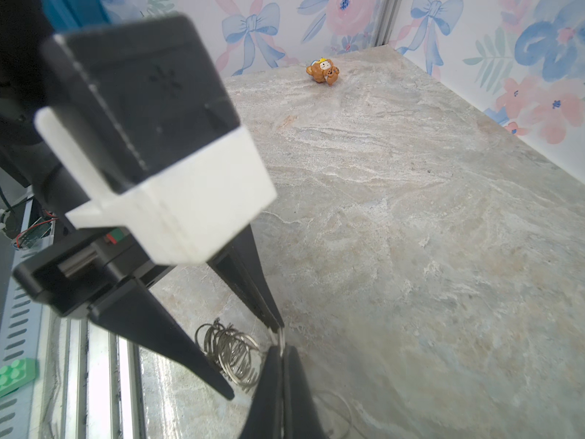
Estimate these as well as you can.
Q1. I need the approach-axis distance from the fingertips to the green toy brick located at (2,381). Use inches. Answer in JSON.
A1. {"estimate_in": 3.2}

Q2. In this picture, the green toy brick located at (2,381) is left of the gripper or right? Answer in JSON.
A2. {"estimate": "left"}

